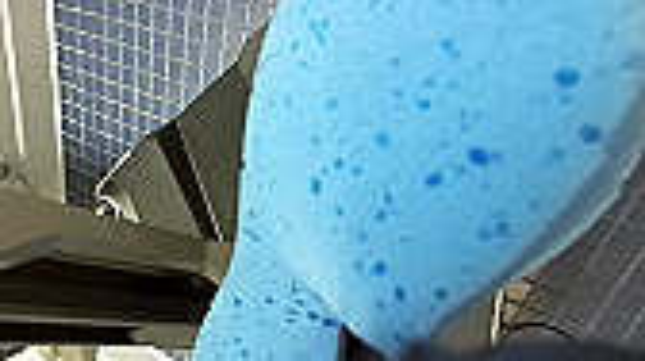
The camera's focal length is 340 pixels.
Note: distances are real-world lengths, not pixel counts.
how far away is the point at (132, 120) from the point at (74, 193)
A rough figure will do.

Taking depth into account, the point at (74, 193) and the point at (132, 120) are 42 cm apart.

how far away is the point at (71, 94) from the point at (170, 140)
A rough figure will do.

Taking depth into account, the point at (170, 140) and the point at (71, 94) are 72 cm apart.

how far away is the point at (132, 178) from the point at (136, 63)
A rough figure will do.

Taking depth into account, the point at (136, 63) and the point at (132, 178) are 47 cm apart.

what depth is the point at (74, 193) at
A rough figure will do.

The point at (74, 193) has a depth from the camera of 112 cm.

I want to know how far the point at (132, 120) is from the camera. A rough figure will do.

The estimated depth of the point at (132, 120) from the camera is 92 cm.

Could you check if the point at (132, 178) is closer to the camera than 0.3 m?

no

